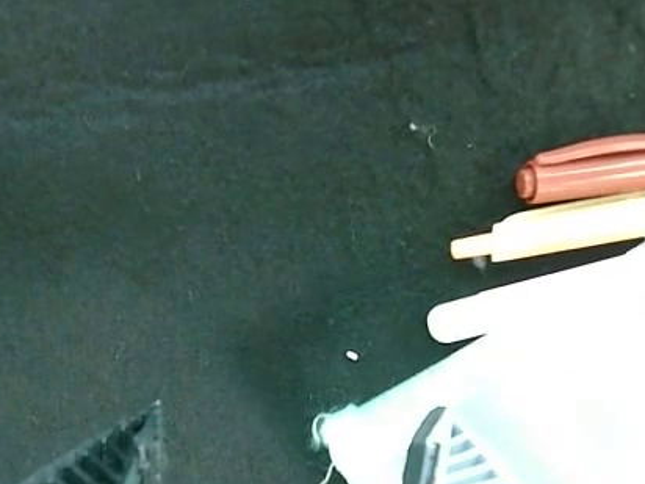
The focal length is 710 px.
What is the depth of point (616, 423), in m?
0.165
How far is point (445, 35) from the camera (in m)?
0.199
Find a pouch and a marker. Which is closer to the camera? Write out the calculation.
Pouch: at (601, 403), depth: about 16.5 cm
Marker: at (601, 168), depth: about 19.2 cm
Depths: 16.5 < 19.2
Closer to the camera: pouch
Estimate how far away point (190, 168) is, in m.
0.208
